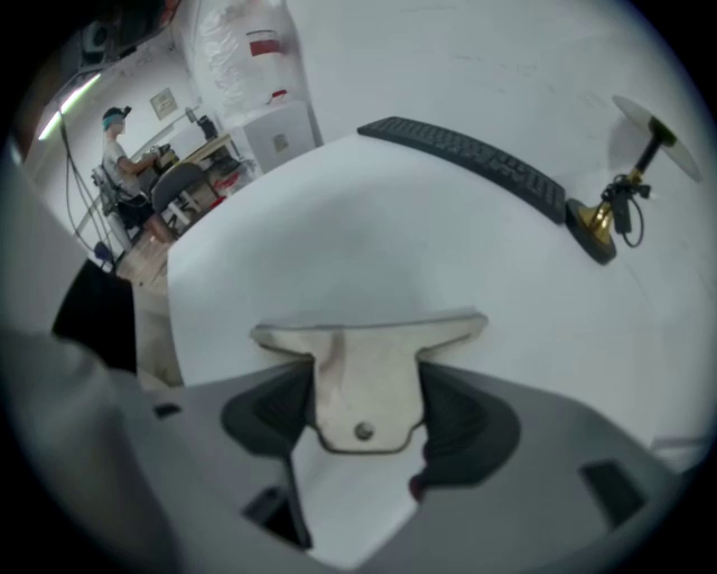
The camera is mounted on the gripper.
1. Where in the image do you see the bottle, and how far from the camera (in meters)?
I can't spot any bottle.
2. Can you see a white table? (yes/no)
yes
